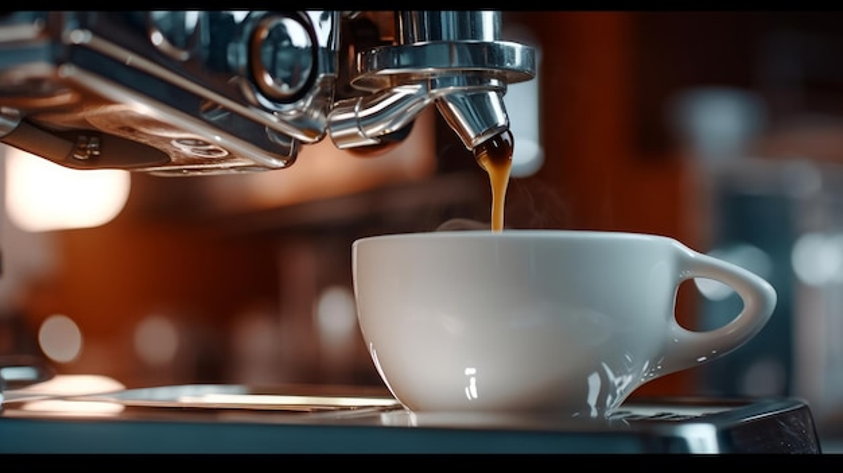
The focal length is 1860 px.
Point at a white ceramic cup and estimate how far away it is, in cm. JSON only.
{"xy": [537, 316], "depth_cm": 48.1}
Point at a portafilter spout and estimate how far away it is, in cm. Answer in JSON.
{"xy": [434, 76], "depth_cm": 51.4}
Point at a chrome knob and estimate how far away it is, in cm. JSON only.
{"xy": [283, 57], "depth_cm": 50.4}
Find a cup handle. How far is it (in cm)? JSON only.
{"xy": [727, 333], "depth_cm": 51.9}
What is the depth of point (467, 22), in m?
0.509
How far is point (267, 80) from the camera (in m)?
0.500
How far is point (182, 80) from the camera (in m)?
0.477
